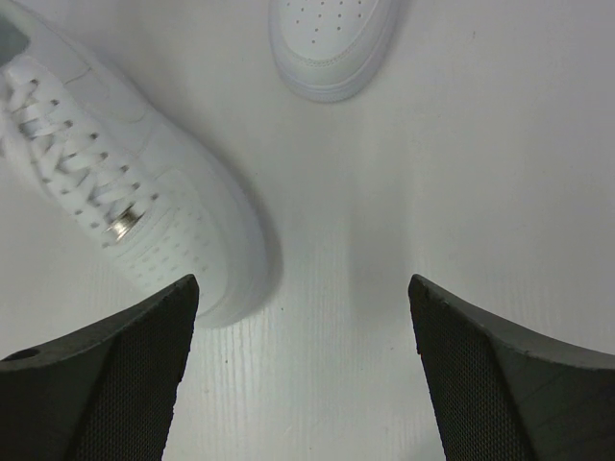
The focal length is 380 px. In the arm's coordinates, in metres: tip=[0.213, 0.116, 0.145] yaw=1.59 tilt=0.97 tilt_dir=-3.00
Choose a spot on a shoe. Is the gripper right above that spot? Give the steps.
Shoe: pixel (152, 197)
Spot straight below the gripper: (334, 276)
Gap right in the picture ≈ -0.106 m
Gap up in the picture ≈ 0.051 m
Picture right, in the arm's axes = (cos(yaw), sin(yaw)) = (cos(1.59), sin(1.59)) = (-0.019, 1.000)
Picture up, in the arm's axes = (-sin(yaw), cos(yaw)) = (-1.000, -0.019)
Move = gap right * picture right + gap up * picture up = -0.106 * (-0.019, 1.000) + 0.051 * (-1.000, -0.019) = (-0.049, -0.107) m
Target = tip + move = (0.213, 0.116) + (-0.049, -0.107) = (0.164, 0.009) m
Distance to move = sqrt((-0.049)^2 + (-0.107)^2) = 0.118 m
Lined up (within 0.02 m)? 0.118 >= 0.02, so no
